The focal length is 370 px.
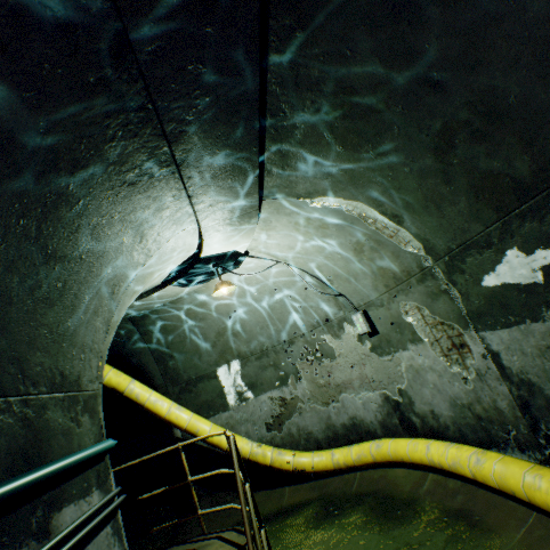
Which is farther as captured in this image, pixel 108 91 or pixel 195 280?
pixel 195 280

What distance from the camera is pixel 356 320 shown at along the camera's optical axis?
6.75m

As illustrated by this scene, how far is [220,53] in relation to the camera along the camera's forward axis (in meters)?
2.43

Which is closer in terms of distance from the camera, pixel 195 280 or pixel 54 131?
pixel 54 131

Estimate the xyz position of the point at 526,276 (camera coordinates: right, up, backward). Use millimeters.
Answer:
(2293, -19, -3489)

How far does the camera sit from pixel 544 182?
2.89 m

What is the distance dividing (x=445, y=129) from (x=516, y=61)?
730 mm

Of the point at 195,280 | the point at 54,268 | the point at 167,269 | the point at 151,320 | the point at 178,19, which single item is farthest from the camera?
the point at 151,320

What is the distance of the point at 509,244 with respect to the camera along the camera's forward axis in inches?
138

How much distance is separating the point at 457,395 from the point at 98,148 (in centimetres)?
545

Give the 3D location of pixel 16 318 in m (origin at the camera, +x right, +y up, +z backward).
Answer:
(-1.98, -0.34, -2.67)

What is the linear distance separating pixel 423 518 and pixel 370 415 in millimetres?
2204

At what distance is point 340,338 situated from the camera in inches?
293

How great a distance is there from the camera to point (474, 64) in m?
2.57

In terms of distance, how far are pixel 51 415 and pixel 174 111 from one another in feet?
9.16

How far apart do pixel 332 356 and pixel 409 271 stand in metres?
3.09

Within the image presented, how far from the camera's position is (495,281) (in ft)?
12.7

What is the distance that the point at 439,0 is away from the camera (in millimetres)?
2297

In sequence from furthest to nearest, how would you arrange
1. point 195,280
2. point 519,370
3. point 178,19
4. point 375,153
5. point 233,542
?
point 195,280 → point 233,542 → point 519,370 → point 375,153 → point 178,19

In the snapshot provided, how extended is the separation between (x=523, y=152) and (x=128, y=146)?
10.0 ft

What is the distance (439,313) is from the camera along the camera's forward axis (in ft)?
16.6

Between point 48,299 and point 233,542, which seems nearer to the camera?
point 48,299

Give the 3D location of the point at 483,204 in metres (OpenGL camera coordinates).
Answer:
(1.90, 0.64, -3.49)
